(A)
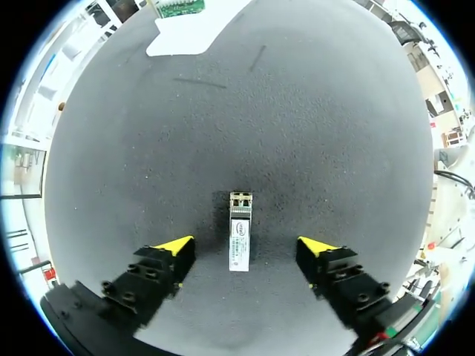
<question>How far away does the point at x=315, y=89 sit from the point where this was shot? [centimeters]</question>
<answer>Approximately 11.0 centimeters.</answer>
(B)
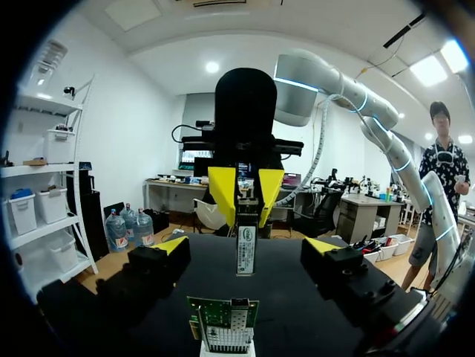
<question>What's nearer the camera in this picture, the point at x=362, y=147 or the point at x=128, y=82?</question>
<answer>The point at x=128, y=82.</answer>
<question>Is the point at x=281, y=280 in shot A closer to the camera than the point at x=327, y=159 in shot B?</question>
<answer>Yes.</answer>
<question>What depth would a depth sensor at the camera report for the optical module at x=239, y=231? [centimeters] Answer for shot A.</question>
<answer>Approximately 9.6 centimeters.</answer>
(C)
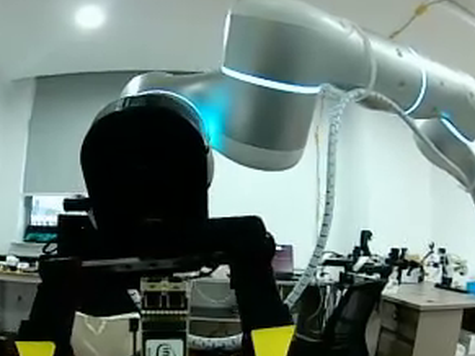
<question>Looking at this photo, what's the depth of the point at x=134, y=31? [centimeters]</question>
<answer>Approximately 241.3 centimeters.</answer>
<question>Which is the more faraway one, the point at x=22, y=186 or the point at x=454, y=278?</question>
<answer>The point at x=22, y=186.</answer>
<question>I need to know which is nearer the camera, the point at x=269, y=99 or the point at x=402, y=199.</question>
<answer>The point at x=269, y=99.</answer>
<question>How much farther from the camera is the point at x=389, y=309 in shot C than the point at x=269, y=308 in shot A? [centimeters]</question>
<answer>171.4 centimeters.</answer>
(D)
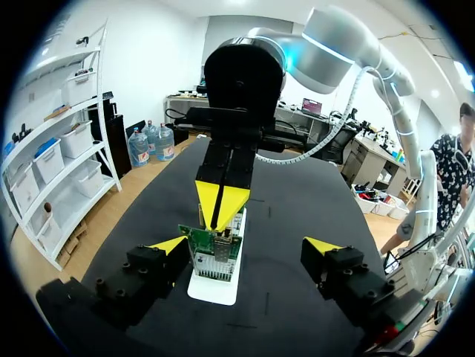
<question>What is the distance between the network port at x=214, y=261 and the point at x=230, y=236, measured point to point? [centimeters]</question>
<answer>Approximately 6.1 centimeters.</answer>
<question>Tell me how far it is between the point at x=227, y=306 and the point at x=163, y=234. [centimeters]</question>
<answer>Approximately 19.2 centimeters.</answer>
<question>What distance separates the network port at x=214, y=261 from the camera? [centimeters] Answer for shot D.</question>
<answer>Approximately 16.8 centimeters.</answer>
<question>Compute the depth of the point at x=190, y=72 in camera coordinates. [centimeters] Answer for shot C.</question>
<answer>Approximately 317.7 centimeters.</answer>
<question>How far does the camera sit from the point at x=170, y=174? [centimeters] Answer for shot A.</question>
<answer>Approximately 10.5 centimeters.</answer>
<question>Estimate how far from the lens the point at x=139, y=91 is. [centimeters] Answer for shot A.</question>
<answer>Approximately 10.8 centimeters.</answer>
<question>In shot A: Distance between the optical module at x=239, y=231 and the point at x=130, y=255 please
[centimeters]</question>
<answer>Approximately 10.6 centimeters.</answer>
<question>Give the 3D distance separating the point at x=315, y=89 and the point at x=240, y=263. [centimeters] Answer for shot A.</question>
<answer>Approximately 15.2 centimeters.</answer>
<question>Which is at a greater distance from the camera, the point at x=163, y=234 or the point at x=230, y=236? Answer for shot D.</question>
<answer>The point at x=163, y=234.</answer>
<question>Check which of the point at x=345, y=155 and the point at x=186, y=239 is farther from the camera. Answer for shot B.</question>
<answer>The point at x=345, y=155.</answer>
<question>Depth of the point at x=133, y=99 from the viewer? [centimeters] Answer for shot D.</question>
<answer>Approximately 154.8 centimeters.</answer>
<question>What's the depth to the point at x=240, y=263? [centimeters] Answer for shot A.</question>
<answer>Approximately 9.7 centimeters.</answer>
